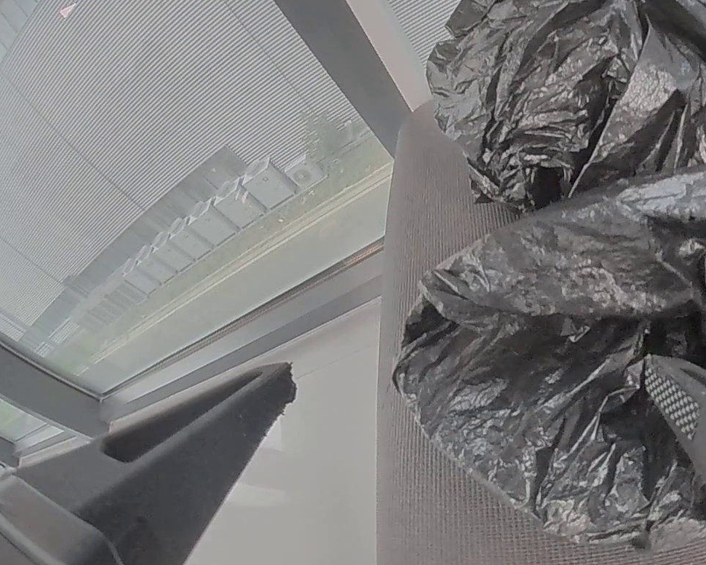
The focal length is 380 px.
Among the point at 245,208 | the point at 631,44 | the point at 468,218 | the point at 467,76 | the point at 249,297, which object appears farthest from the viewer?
the point at 249,297

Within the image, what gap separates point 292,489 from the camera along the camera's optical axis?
2.329 feet

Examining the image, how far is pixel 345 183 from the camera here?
2.143 ft

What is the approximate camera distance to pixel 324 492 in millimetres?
667

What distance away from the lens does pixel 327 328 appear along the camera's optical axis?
85.8 centimetres

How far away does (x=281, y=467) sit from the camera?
75.4cm

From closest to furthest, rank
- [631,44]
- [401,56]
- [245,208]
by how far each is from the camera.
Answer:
[631,44] → [401,56] → [245,208]

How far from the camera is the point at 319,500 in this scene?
665 mm

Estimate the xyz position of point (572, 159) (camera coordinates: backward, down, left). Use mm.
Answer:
(-109, -40, -74)

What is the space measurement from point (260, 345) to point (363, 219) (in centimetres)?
39.6

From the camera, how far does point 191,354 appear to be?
1023 millimetres

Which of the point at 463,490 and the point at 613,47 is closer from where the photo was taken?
the point at 613,47

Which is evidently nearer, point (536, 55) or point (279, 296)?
point (536, 55)

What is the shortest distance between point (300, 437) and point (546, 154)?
2.487ft

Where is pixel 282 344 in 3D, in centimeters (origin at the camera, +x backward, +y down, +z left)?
(-90.5, 14.2, 16.2)

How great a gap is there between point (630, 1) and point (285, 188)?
2.042ft

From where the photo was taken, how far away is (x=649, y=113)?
0.081 metres

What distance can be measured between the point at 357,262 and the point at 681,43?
728 millimetres

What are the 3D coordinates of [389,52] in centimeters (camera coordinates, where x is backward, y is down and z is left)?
(-26.8, -18.3, -2.2)

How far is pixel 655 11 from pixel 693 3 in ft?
0.051

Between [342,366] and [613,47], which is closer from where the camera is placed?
[613,47]

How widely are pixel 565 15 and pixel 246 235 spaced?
702 mm

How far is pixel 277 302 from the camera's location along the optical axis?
89.6 cm
